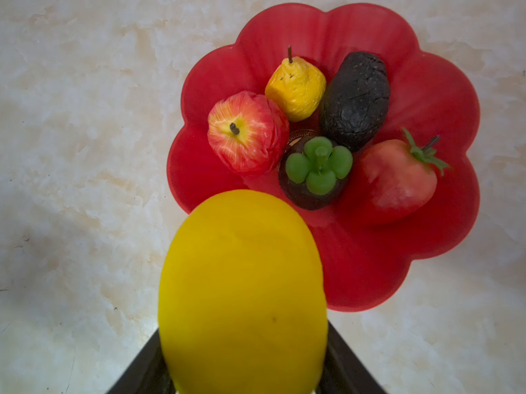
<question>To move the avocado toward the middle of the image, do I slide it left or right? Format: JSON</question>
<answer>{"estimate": "left"}</answer>
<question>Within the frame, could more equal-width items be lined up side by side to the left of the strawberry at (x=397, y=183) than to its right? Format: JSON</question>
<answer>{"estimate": "yes"}</answer>
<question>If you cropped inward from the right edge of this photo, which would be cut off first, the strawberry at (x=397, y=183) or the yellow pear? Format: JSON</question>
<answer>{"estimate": "the strawberry"}</answer>
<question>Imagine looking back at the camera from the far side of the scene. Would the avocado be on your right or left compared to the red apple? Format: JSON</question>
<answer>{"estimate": "left"}</answer>
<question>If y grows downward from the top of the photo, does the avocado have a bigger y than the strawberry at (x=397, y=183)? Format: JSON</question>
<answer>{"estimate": "no"}</answer>
